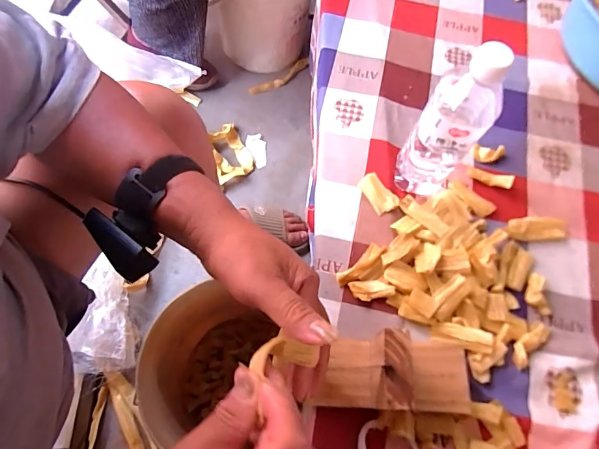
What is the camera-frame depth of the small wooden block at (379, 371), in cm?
39.5
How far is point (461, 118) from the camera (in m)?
0.416
